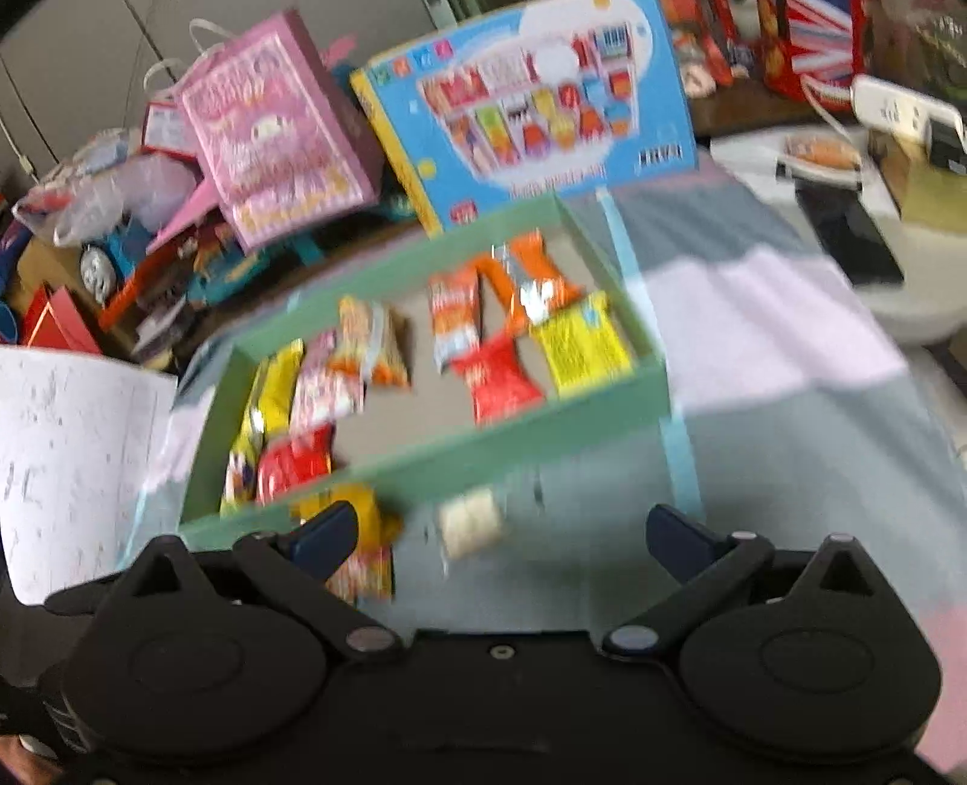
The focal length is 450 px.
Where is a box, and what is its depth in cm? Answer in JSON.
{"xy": [562, 96], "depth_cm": 38.7}
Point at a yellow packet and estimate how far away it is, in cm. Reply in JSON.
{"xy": [579, 339], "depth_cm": 29.7}
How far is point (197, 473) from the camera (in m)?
0.329
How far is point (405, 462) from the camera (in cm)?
24.7
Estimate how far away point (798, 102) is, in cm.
44.8
